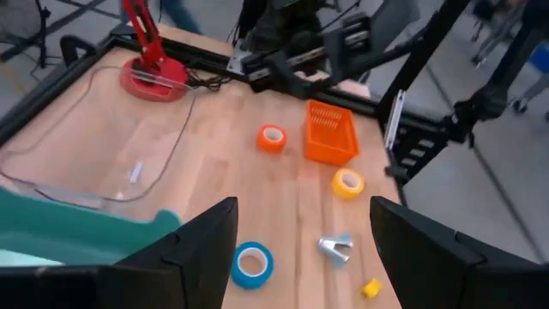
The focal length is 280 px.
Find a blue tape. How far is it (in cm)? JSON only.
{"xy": [249, 281], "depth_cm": 37.7}
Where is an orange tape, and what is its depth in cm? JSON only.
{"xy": [271, 137], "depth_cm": 59.4}
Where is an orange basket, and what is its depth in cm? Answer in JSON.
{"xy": [330, 136], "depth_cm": 67.9}
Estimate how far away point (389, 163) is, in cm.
66.8
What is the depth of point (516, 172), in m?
2.337
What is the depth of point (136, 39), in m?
0.694
